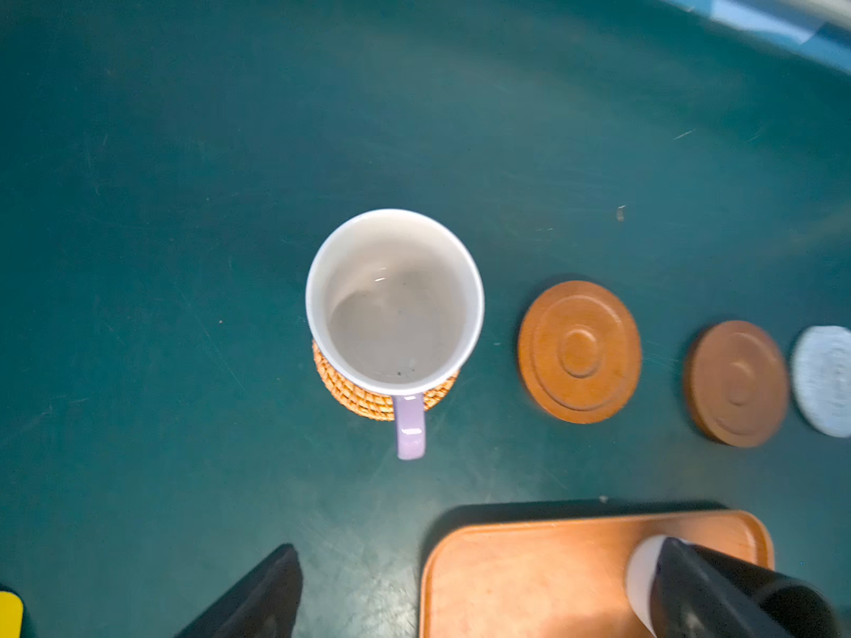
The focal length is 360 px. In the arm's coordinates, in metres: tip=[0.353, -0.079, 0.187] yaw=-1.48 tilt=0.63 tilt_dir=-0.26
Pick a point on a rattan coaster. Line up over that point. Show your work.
Rattan coaster: at (364, 402)
Where the gripper would land: (414, 452)
Error right in the image ≈ -0.036 m
Error up in the image ≈ 0.034 m
Image right, in the arm's axes = (cos(yaw), sin(yaw)) = (cos(-1.48), sin(-1.48)) = (0.091, -0.996)
Image up, in the arm's axes = (-sin(yaw), cos(yaw)) = (0.996, 0.091)
Move = error right * image right + error up * image up = -0.036 * (0.091, -0.996) + 0.034 * (0.996, 0.091) = (0.031, 0.039) m
Goal = tip + move = (0.353, -0.079) + (0.031, 0.039) = (0.384, -0.040) m
Distance to move = sqrt(0.031^2 + 0.039^2) = 0.050 m
Lined up before moving (within 0.02 m)? 0.050 >= 0.02, so no
